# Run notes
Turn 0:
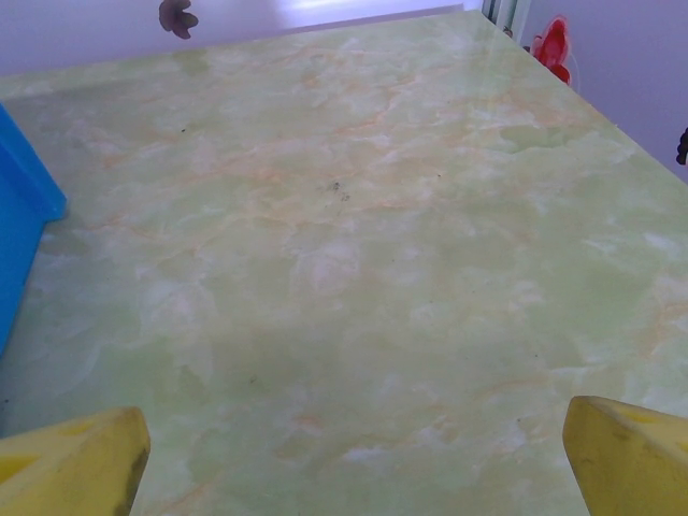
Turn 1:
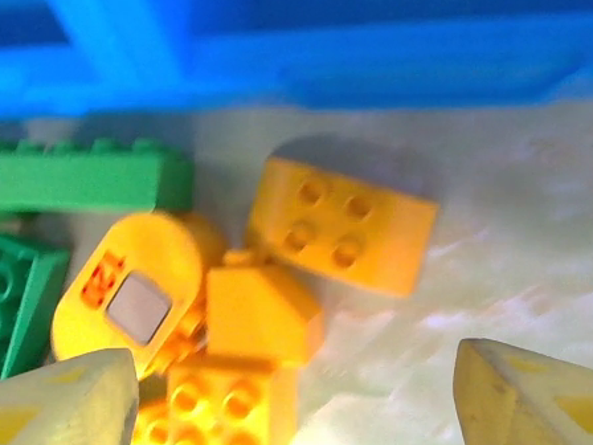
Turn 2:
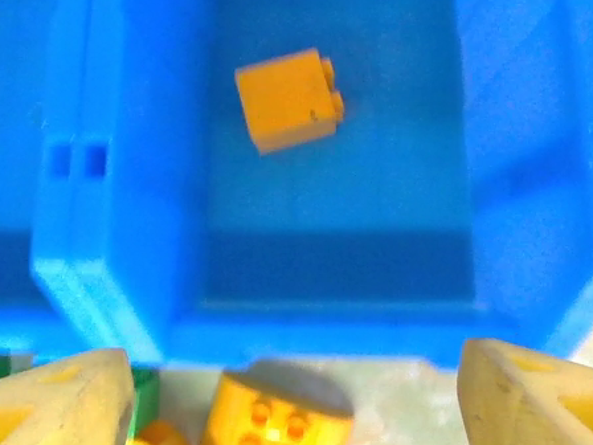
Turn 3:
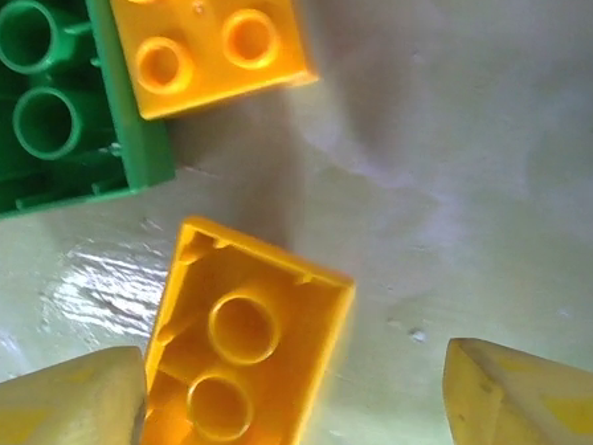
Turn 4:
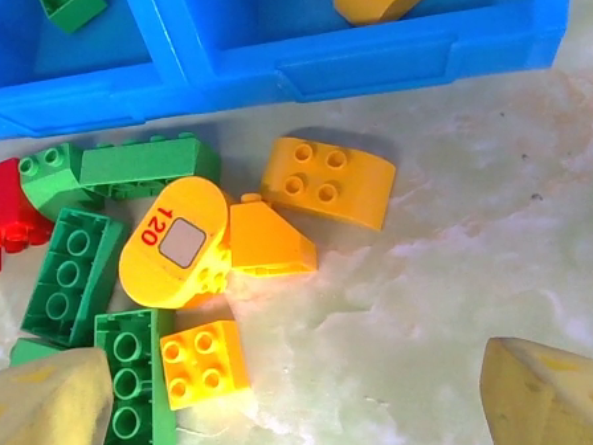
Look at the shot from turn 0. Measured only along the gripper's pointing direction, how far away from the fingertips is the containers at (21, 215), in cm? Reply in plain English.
Looking down the gripper's axis, the fingertips are behind the containers at (21, 215) by 12.9 cm.
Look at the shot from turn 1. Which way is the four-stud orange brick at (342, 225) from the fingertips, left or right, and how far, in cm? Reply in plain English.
Measured left/right from the fingertips, the four-stud orange brick at (342, 225) sits 1.6 cm to the right.
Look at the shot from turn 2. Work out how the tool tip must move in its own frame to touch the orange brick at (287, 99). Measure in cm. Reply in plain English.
The move that takes the tool tip to the orange brick at (287, 99), in its own frame, is 0.1 cm to the left, 0.3 cm up and 15.0 cm forward.
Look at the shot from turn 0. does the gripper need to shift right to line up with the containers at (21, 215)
No
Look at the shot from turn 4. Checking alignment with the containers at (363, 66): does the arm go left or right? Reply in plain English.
The containers at (363, 66) is positioned to the gripper's right.
